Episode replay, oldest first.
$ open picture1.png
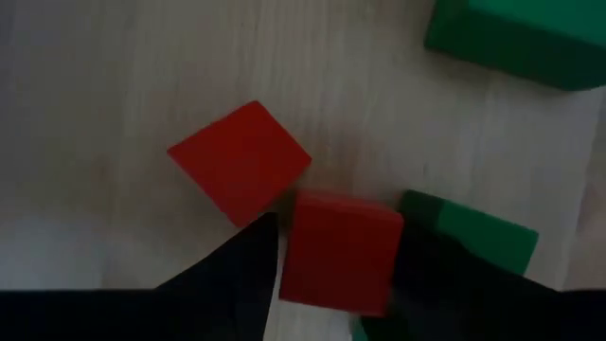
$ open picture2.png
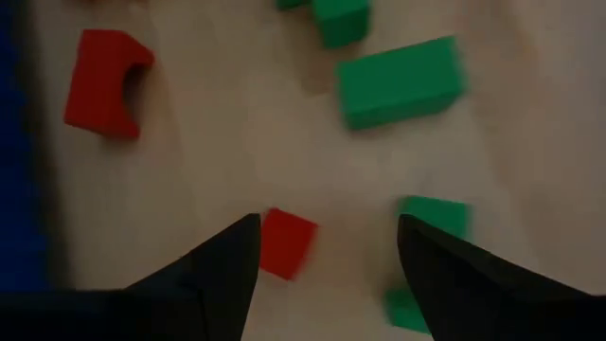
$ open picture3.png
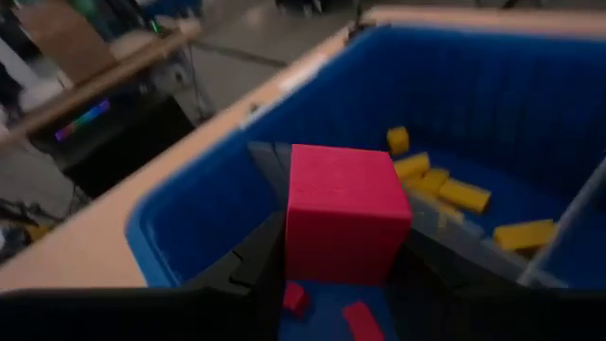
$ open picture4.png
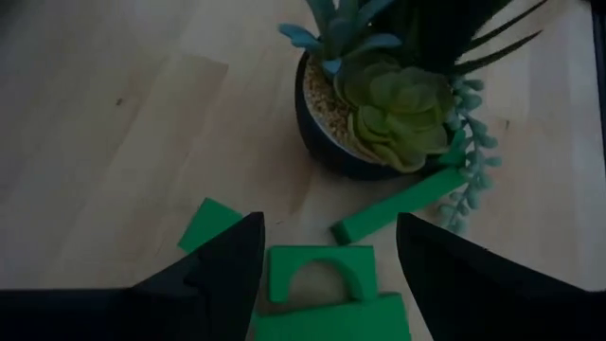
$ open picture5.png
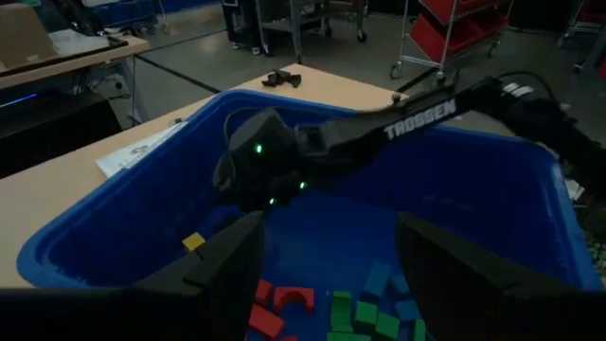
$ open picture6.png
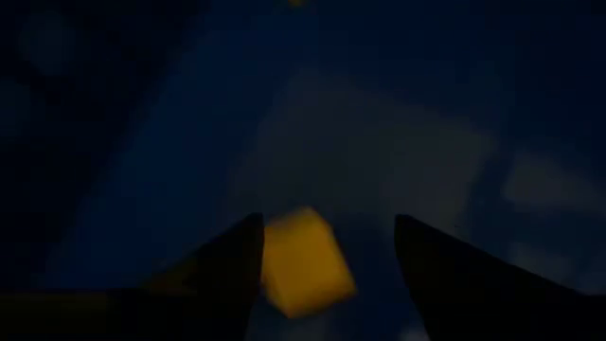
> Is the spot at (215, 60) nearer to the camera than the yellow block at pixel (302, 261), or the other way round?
The yellow block at pixel (302, 261).
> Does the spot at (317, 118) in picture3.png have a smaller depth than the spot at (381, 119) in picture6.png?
No.
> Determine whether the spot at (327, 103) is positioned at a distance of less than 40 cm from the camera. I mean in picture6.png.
Yes.
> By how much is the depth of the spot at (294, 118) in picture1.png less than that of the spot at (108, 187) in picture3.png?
132.0 cm.
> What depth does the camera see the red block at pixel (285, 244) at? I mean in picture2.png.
15.5 cm.
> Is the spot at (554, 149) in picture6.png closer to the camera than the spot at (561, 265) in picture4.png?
Yes.
